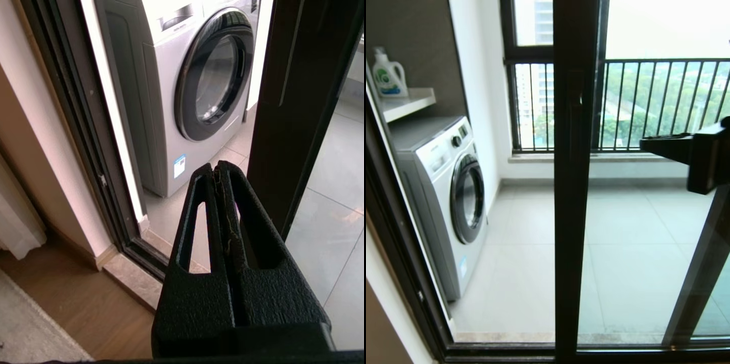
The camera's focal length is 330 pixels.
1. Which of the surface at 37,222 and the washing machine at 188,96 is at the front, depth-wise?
The washing machine at 188,96.
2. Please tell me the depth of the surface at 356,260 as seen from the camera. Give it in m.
1.256 m.
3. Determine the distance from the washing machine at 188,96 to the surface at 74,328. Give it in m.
0.877 m.
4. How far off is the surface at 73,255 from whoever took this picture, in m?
1.297 m.
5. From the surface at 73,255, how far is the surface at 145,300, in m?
0.367 m.
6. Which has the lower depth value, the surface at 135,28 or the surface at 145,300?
The surface at 135,28.
